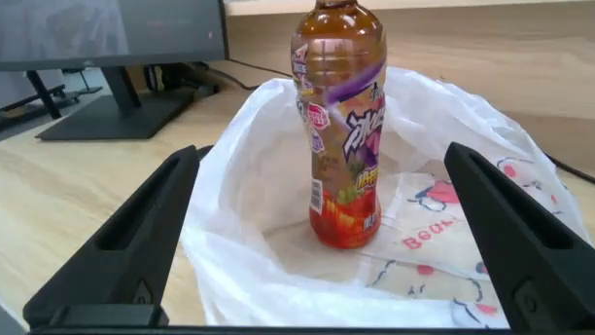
distance from camera to the point at (394, 54): 50.7cm
distance from camera to the point at (201, 221): 21.2cm
distance from camera to the point at (593, 321): 6.0cm
distance from camera to the point at (510, 163): 29.1cm
distance from camera to the point at (421, 296): 24.0cm
distance from camera to the point at (114, 48): 52.4cm
the point at (60, 63) depth: 54.9cm
